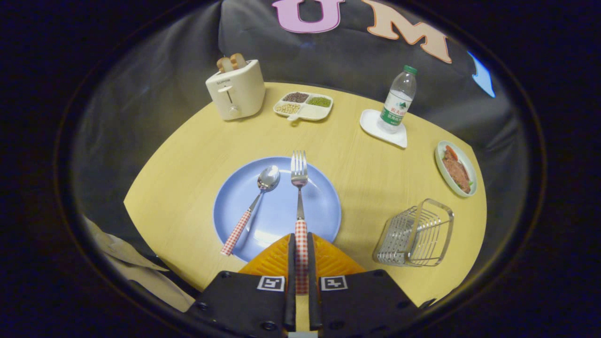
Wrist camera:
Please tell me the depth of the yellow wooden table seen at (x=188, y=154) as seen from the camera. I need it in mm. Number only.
345
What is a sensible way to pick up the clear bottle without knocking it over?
Grip it gently around the middle
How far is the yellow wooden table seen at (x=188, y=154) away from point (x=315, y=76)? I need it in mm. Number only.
588
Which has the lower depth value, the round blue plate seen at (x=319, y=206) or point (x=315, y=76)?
round blue plate seen at (x=319, y=206)
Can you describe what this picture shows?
A gripper reaches over a light wooden table set with a blue plate, a spoon, a fork, a toaster, a bottle, a wire rack and small dishes of food.
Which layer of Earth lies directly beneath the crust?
The mantle
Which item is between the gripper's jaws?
The gripper has the checkered handle of a fork between its jaws.
